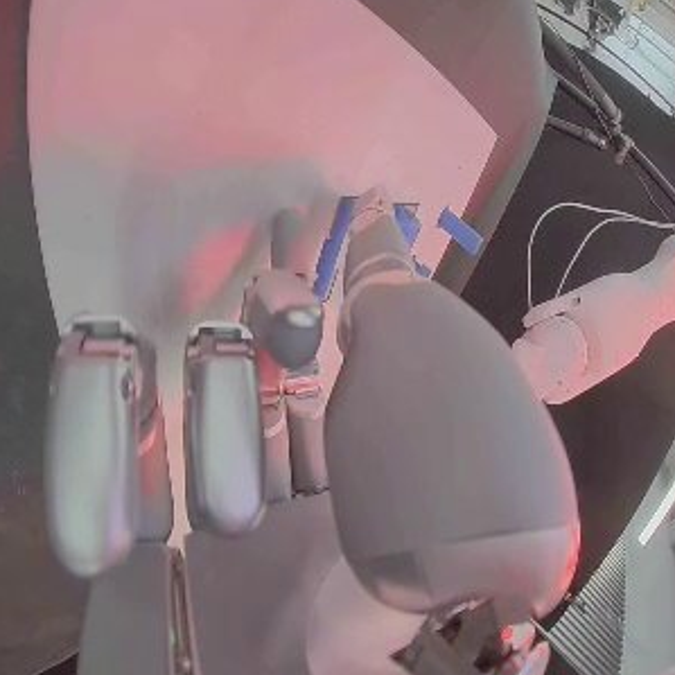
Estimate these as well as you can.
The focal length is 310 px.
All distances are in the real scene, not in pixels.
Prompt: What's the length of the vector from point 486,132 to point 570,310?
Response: Approximately 0.223 meters

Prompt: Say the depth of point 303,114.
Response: Approximately 0.101 meters

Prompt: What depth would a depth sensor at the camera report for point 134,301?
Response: Approximately 0.092 meters

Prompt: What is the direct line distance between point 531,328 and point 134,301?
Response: Approximately 0.415 meters

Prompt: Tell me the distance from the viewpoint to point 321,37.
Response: Approximately 0.086 meters

